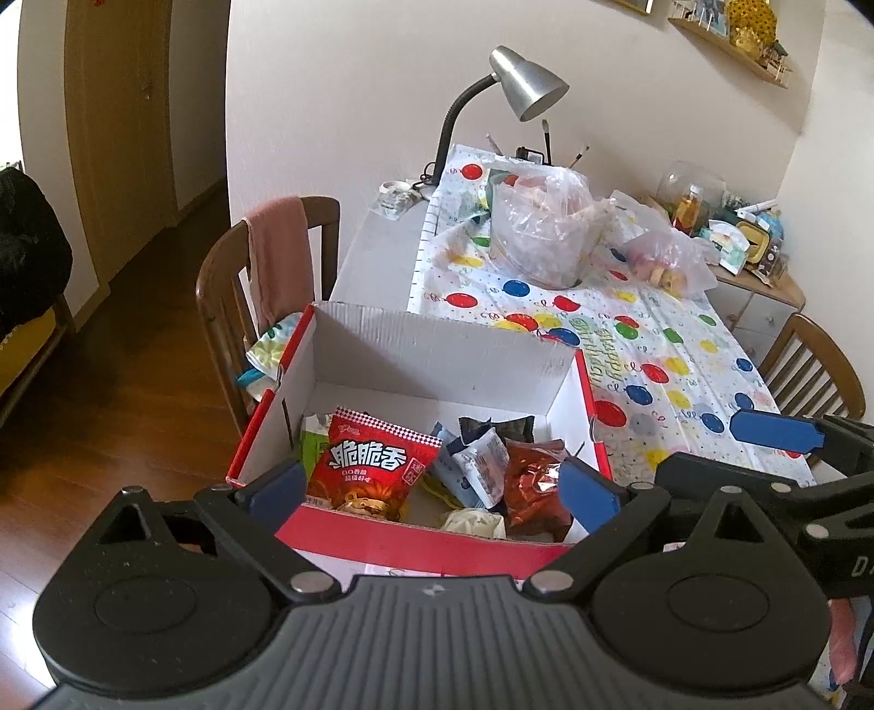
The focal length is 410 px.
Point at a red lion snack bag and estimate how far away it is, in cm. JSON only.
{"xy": [368, 469], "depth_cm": 30.8}
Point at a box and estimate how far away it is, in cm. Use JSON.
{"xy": [414, 371], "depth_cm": 42.3}
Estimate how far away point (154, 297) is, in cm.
160.3
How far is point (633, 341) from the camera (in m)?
0.59
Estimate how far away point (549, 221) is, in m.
0.60
